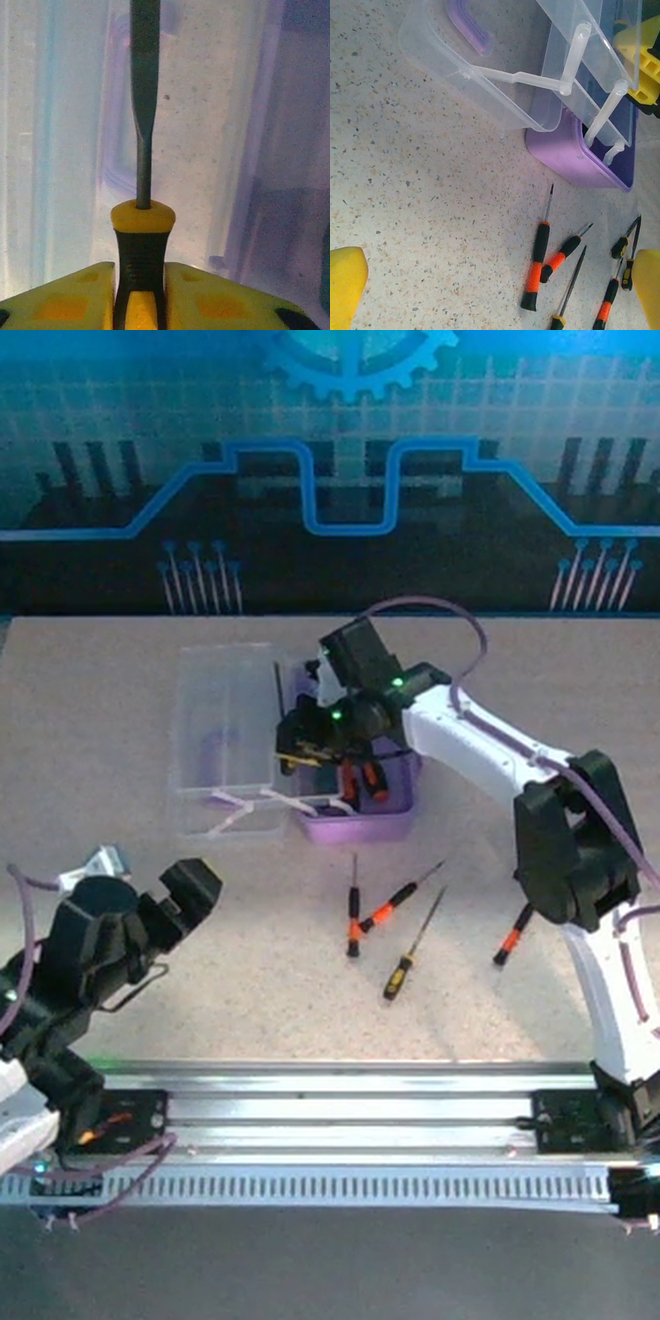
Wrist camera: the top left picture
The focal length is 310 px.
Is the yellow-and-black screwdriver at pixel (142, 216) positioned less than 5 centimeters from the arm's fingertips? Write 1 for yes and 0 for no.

1

